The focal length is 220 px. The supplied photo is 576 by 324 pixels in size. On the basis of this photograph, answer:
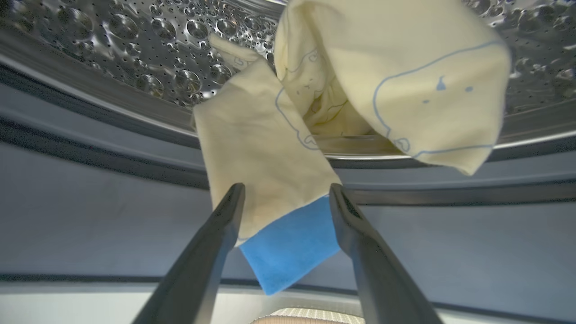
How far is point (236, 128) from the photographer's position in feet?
0.44

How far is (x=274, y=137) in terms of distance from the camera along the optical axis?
0.444ft

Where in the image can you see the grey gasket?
(90, 203)

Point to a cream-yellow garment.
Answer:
(405, 90)

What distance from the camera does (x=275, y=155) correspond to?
13.0 cm

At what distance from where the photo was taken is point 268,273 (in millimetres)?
126

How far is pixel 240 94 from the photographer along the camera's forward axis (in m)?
0.14

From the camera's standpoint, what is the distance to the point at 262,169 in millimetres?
125

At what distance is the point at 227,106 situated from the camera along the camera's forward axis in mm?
140
